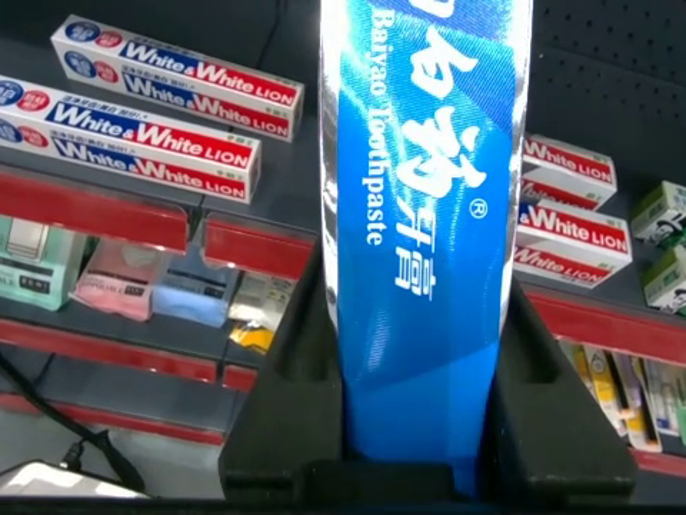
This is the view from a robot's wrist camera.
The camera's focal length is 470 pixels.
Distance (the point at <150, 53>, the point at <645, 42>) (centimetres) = 51.7
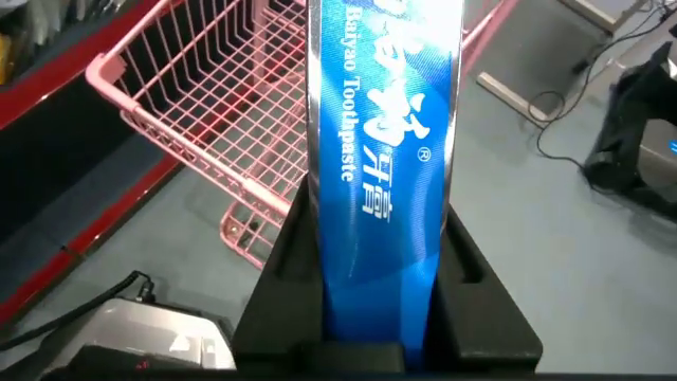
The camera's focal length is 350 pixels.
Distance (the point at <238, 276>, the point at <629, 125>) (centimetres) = 138.2
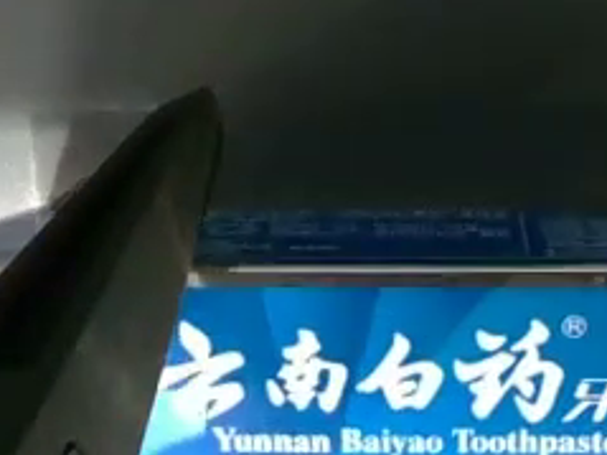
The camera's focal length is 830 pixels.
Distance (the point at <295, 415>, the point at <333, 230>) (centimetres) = 3.2
